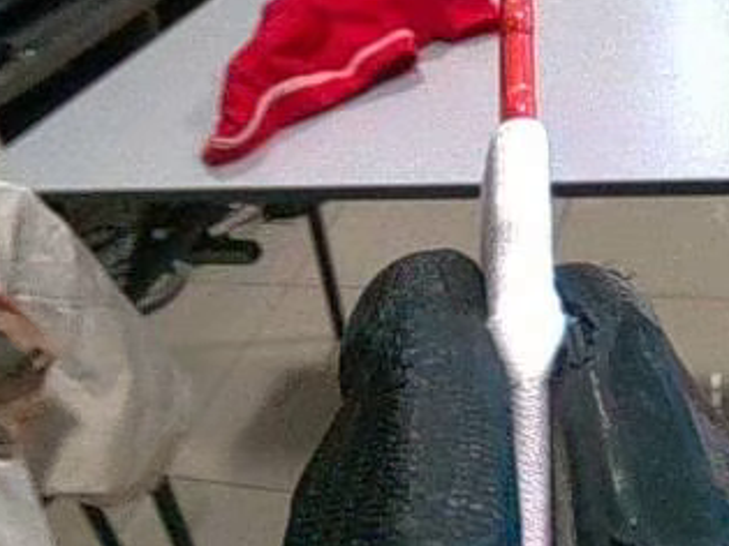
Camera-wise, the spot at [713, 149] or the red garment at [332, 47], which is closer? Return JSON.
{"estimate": "spot at [713, 149]"}
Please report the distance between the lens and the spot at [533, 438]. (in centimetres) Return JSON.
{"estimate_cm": 7.5}
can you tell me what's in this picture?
a robot's-eye view of two dark gripper fingers and a white and red rod, with a red cloth on a pale table and a tiled floor below.
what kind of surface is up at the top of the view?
a pale grey table top
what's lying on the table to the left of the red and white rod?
a red cloth with white trim
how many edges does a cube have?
12 edges
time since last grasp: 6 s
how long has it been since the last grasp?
6 seconds
